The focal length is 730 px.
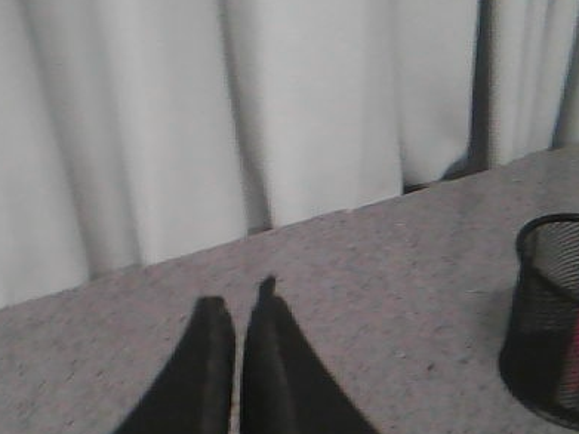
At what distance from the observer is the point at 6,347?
486 millimetres

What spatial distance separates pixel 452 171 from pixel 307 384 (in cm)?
66.6

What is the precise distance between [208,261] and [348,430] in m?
0.494

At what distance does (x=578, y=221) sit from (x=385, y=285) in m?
0.147

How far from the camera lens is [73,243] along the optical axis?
519 millimetres

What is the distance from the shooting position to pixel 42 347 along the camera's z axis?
48.7 centimetres

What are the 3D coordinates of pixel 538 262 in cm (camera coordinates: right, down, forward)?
(15.1, 2.7, 46.3)

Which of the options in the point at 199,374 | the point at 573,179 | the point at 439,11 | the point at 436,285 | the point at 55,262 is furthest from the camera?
the point at 573,179

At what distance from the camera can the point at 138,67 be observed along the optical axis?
0.460 meters

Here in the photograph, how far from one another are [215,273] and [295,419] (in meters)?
0.481

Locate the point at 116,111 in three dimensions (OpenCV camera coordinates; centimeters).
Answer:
(-12.0, -7.3, 49.6)

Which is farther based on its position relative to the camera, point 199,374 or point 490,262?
point 490,262

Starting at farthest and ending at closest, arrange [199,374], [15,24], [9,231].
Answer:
[9,231] > [15,24] > [199,374]

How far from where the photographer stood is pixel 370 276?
56.1 cm

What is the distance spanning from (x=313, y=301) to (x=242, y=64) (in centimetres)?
18.2

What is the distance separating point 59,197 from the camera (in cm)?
49.0

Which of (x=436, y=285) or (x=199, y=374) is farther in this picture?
(x=436, y=285)

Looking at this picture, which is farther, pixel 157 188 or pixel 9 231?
pixel 157 188

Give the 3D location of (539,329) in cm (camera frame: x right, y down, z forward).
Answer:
(14.2, 6.3, 43.9)

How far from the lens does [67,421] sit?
0.441 metres

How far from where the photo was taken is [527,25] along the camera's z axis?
64.2cm

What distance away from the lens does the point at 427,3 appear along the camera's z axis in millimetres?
603

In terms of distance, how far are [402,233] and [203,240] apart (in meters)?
0.162
